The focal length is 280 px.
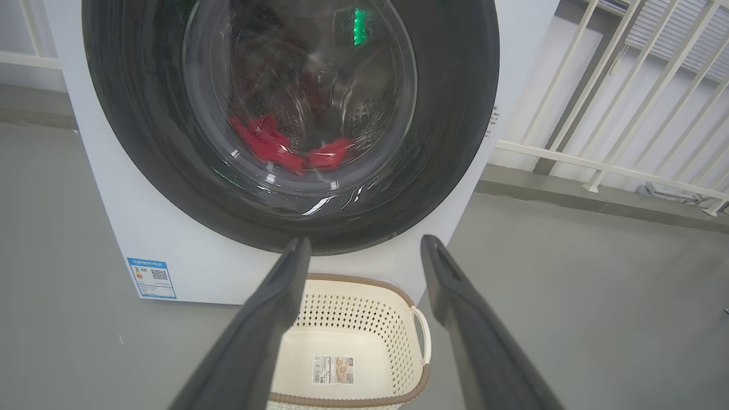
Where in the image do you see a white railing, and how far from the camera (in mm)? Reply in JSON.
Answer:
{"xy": [598, 114], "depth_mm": 1313}

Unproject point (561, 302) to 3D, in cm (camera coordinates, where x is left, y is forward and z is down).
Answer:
(-63.2, 87.2, 27.4)

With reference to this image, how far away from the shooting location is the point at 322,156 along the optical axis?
44.9cm

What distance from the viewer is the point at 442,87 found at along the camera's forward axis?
34.6cm

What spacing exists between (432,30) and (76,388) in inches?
26.98

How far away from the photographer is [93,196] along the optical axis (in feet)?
2.157

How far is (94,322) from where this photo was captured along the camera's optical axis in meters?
0.450

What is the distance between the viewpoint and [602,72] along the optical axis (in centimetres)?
120.5

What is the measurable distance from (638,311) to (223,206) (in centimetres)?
132.1

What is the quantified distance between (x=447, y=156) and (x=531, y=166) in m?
1.364

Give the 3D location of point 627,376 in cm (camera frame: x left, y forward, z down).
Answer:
(-70.1, 69.8, 42.7)

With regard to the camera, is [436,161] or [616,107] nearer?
[436,161]

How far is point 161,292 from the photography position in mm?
514

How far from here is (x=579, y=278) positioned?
1.003 metres

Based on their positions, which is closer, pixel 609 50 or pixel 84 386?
pixel 84 386

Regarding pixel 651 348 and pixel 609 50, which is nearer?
pixel 651 348

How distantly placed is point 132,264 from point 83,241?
0.199 m

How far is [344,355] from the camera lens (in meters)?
0.538
